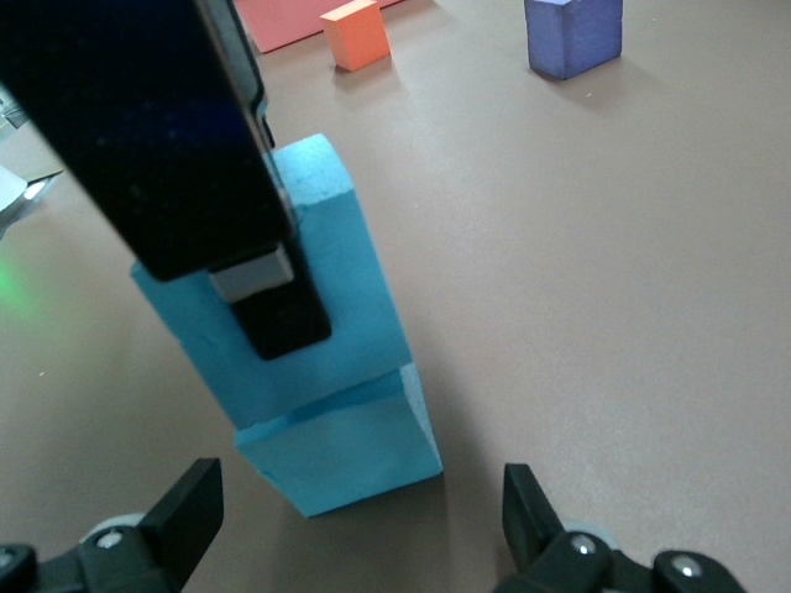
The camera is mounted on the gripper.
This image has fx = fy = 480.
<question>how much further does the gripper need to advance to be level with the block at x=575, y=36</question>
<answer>259mm</answer>
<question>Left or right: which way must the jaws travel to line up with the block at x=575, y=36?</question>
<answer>right</answer>
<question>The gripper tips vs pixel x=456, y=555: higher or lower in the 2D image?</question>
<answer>higher</answer>
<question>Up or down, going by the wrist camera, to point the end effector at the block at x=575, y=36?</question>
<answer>up</answer>
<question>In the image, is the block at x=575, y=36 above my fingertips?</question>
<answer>yes</answer>
